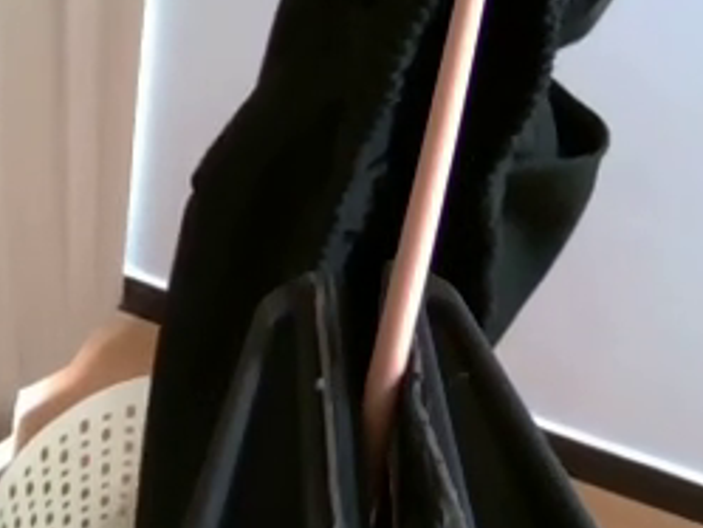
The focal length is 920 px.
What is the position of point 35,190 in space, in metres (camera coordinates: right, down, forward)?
(-0.451, -0.104, 1.283)

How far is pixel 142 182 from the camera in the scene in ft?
5.41

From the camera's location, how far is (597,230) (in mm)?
1359

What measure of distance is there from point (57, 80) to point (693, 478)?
1155 mm

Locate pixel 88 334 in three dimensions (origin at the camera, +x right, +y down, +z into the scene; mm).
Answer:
(-501, 133, 1702)

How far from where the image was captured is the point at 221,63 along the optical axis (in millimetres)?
1471

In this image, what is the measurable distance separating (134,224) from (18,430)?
438 mm

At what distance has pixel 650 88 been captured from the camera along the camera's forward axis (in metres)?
1.23

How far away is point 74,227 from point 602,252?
0.81 metres

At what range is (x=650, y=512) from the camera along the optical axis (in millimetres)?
1547

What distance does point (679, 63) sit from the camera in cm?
119.8

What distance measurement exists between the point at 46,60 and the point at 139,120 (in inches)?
15.38

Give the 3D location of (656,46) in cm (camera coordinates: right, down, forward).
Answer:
(37.5, -26.9, 119.9)

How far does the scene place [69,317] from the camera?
62.11 inches

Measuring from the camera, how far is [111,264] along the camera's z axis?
66.28 inches

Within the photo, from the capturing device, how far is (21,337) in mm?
1404
